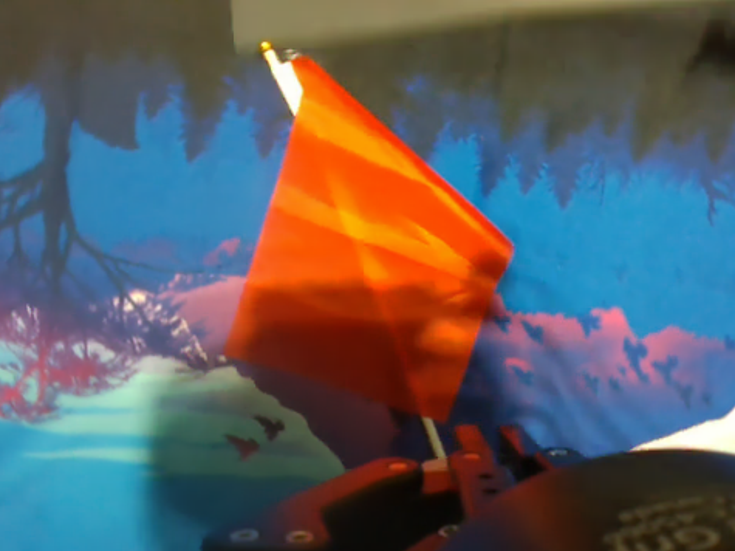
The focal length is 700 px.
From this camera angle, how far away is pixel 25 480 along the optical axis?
41.0 cm

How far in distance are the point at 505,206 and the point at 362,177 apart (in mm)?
86

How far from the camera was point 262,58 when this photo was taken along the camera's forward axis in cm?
38.8

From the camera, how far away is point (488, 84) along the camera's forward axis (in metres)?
0.40

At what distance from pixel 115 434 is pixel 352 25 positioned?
270 millimetres

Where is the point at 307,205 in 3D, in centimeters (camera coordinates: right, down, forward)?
(-3.5, -4.0, 40.1)

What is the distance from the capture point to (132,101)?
1.265 ft

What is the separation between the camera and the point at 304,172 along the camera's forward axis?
398 millimetres

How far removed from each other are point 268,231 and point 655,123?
0.773ft

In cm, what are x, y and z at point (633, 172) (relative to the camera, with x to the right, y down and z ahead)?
(15.8, -6.1, 41.6)

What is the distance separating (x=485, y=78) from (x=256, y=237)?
0.16 meters

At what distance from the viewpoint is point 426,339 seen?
16.50 inches

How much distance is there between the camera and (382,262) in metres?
0.41

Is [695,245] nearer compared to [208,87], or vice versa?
[208,87]

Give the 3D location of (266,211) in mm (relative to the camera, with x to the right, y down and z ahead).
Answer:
(-57, -37, 400)

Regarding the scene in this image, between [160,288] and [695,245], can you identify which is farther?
[695,245]

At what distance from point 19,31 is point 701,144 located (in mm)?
389

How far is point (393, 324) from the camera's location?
0.42 metres

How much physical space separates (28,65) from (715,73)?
15.22 inches

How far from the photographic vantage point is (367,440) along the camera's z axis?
0.43 m
